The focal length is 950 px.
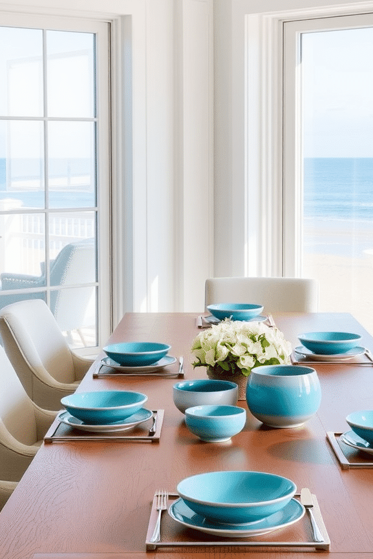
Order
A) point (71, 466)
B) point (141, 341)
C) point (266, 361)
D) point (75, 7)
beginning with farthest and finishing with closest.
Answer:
1. point (75, 7)
2. point (141, 341)
3. point (266, 361)
4. point (71, 466)

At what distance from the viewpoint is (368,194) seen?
4.91m

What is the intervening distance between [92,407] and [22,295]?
2720mm

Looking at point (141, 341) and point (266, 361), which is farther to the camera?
point (141, 341)

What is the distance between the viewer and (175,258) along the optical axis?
517 cm

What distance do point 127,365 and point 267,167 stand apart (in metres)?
2.67

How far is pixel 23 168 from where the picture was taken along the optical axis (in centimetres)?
475

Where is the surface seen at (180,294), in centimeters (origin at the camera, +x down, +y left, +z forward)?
(8, 3, 516)

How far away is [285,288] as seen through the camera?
4.34 meters

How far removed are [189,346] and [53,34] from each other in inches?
91.7

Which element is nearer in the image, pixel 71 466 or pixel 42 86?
pixel 71 466

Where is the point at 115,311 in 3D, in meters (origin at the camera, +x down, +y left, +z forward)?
(0.17, 0.38, 5.08)

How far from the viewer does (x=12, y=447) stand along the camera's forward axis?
100 inches

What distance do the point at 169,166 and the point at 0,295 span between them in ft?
3.78

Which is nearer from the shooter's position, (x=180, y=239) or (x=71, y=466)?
(x=71, y=466)

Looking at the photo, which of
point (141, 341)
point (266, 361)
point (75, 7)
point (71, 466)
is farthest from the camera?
point (75, 7)

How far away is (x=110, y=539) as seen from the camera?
1.47 metres

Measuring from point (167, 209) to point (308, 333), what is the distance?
6.96 feet

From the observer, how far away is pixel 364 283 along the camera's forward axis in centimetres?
498

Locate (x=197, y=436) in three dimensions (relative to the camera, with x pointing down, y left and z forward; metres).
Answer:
(0.33, -0.02, 1.99)

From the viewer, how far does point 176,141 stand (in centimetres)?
513

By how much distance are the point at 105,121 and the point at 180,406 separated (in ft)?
10.3

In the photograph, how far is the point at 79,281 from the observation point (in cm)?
498
